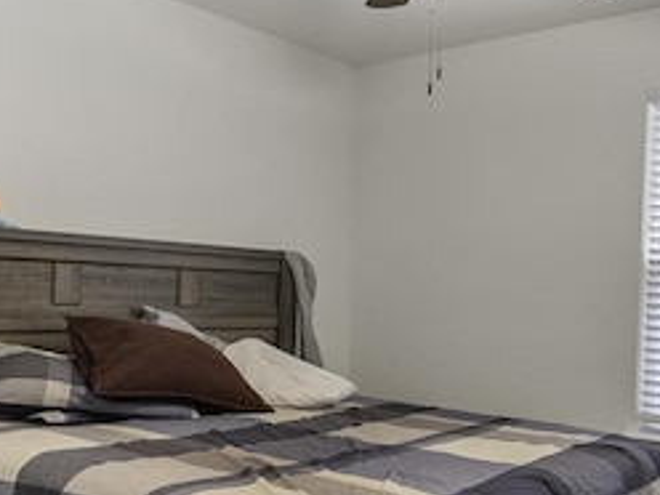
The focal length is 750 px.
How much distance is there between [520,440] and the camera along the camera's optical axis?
2.33 metres

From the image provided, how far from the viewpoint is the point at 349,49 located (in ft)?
13.7

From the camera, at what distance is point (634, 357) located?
3097 millimetres

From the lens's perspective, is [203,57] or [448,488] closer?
[448,488]

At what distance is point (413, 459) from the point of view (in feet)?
7.00

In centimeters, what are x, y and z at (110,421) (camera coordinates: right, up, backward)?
(-71, -60, -278)

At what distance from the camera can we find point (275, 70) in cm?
412

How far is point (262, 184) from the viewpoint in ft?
13.3

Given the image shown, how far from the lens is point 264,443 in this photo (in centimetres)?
241

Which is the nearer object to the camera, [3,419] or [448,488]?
[448,488]

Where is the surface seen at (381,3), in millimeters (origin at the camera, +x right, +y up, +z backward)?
(187, 769, -2478)

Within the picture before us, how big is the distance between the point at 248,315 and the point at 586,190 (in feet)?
5.66

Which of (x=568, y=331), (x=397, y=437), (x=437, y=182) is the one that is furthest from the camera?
(x=437, y=182)

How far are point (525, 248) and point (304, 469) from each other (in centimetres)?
191

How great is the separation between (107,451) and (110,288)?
1.25 m

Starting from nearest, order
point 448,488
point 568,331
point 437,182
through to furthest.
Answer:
point 448,488, point 568,331, point 437,182

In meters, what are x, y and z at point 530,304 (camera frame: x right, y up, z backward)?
(0.98, -0.28, -3.52)

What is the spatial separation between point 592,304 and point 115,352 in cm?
196

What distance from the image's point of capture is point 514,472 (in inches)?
75.2

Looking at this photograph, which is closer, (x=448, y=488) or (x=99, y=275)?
(x=448, y=488)

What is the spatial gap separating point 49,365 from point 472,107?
2.23 m

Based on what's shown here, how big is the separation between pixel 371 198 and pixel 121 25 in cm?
149

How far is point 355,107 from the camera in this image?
4.47m
